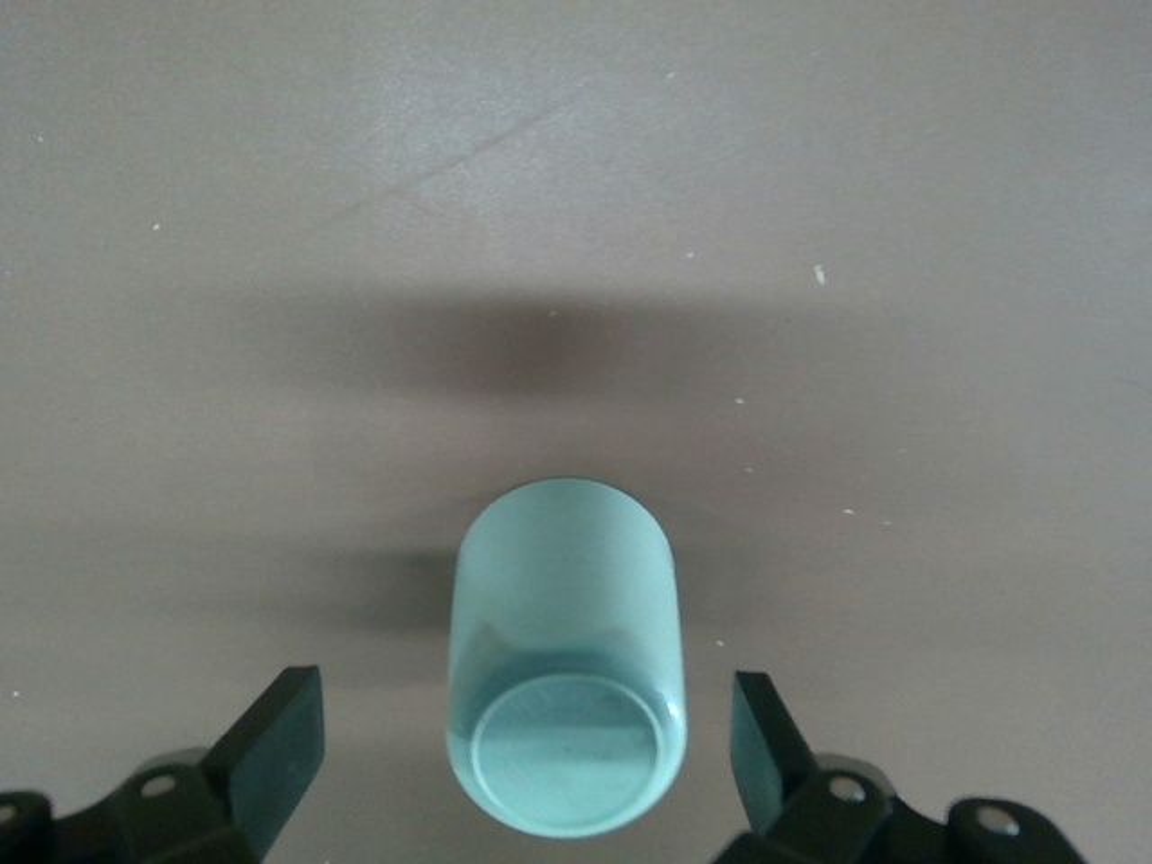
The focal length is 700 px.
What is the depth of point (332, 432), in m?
0.221
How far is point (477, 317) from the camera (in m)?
0.212
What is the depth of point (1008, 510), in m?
0.236
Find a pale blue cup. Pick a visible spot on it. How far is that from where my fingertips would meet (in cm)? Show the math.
Where the fingertips would meet: pixel (534, 688), depth ≈ 16.4 cm
Pale blue cup: pixel (566, 661), depth ≈ 15.1 cm
Ahead = object depth - fingertip depth = 15.1 - 16.4 = -1.3 cm
Right of the fingertips ≈ 0.8 cm
Down from the fingertips ≈ -1.1 cm
Straight-line distance = √(ahead² + right² + down²) = √((-1.3)² + 0.8² + (-1.1)²) = 1.9 cm
